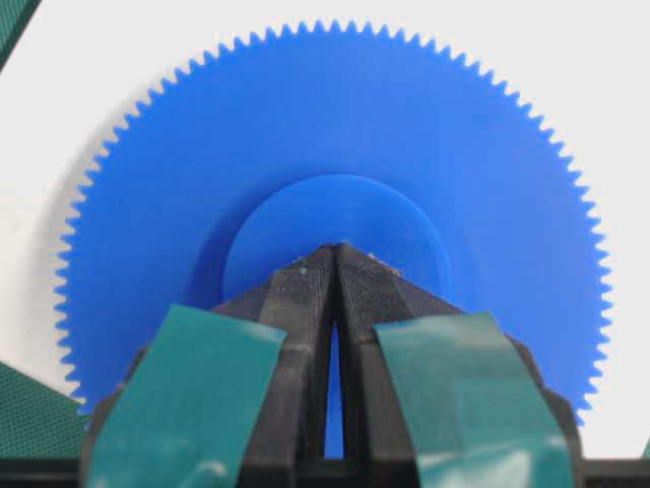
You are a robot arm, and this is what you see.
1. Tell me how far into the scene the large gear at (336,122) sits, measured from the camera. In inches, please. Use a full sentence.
Seen from the camera, the large gear at (336,122) lies at a depth of 6.3 inches.
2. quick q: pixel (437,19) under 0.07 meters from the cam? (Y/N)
N.
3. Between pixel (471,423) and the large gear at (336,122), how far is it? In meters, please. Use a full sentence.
The distance separating the large gear at (336,122) and pixel (471,423) is roughly 0.106 meters.
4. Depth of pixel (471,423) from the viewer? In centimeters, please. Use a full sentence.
The z-distance from the camera to pixel (471,423) is 6.8 centimeters.
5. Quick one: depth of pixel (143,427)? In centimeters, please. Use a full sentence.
Looking through the camera, pixel (143,427) is about 6.7 centimeters away.
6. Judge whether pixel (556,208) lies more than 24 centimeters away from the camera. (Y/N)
N.
